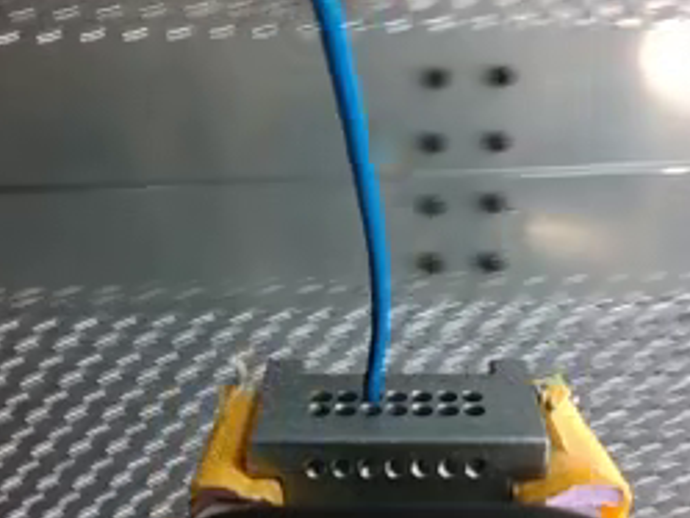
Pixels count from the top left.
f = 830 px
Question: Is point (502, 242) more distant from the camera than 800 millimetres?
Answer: No.

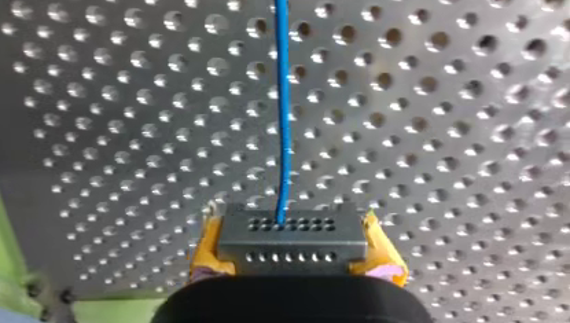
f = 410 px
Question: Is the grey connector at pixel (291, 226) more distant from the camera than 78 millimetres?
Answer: Yes.

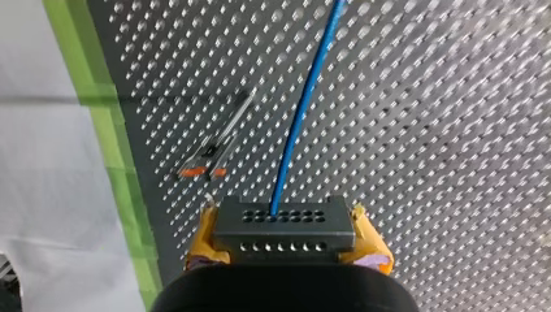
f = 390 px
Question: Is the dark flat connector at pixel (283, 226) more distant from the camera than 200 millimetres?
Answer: No.

